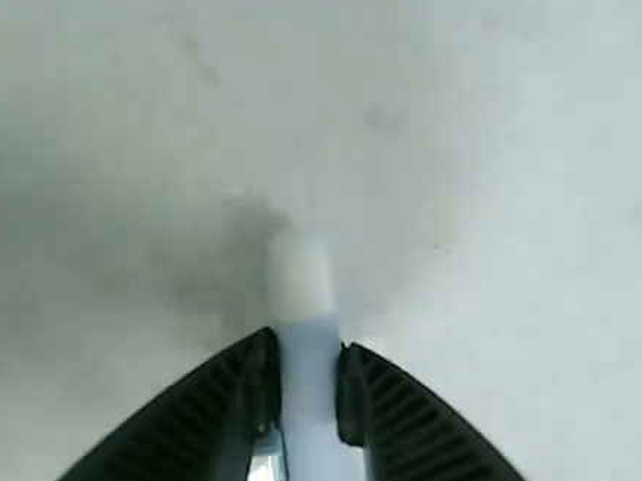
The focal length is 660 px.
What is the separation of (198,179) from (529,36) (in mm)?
76

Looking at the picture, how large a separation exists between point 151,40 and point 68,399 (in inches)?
2.94

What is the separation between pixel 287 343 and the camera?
0.449 feet

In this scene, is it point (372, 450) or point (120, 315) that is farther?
point (120, 315)

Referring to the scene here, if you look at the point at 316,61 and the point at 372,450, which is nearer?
the point at 372,450

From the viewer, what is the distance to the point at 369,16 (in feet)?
0.438

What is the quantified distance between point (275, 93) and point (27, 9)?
0.154 feet

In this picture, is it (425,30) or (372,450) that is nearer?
(372,450)

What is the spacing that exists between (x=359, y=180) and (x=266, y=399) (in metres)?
0.049

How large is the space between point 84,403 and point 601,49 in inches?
5.28

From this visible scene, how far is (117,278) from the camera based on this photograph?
13.6 cm

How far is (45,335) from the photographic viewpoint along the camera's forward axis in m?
0.136

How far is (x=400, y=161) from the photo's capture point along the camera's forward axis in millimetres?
142

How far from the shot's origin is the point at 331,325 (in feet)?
0.461

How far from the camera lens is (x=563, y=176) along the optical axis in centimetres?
15.2

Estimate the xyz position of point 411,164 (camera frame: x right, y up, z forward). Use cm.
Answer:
(1.9, 1.6, 14.3)

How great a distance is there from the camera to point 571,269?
159mm

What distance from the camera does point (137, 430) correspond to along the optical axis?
103mm

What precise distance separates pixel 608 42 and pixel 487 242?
1.99 inches

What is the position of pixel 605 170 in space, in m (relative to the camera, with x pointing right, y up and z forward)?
(0.066, 0.016, 0.153)

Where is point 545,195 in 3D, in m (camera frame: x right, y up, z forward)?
(0.052, 0.010, 0.152)
